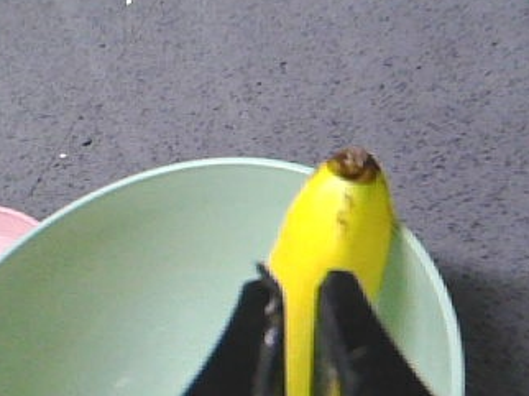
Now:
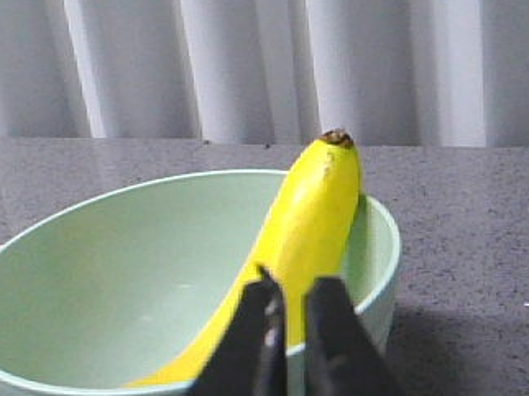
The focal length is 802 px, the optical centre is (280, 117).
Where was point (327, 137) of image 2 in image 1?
[341, 165]
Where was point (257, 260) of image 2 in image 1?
hidden
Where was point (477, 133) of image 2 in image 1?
out of view
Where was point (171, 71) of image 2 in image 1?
out of view
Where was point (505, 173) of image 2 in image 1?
out of view
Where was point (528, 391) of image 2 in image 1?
out of view
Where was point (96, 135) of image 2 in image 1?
out of view
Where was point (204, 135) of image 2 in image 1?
out of view
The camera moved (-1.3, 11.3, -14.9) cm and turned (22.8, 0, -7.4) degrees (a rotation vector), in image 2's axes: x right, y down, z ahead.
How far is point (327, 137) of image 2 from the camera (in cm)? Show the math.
In image 1: (341, 165)
Lens distortion: small
With the camera's turn undone = (341, 165) rotated by (-22.8, 0, 7.4) degrees = (318, 520)
Parallax in y = 520 - 137 = 383 px
Pixels from centre = 520 - 117 = 403 px
Depth = (focal length × move down - pixels from centre × move ahead) / parallax = (802 × 11.3 - 403 × (-14.9)) / 383 = (9062.6 - (-6004.7)) / 383 = 15067.3 / 383 = 39.3 cm
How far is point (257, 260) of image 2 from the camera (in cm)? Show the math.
In image 1: hidden, so can't triangulate
Depth ≈ 38.4 cm
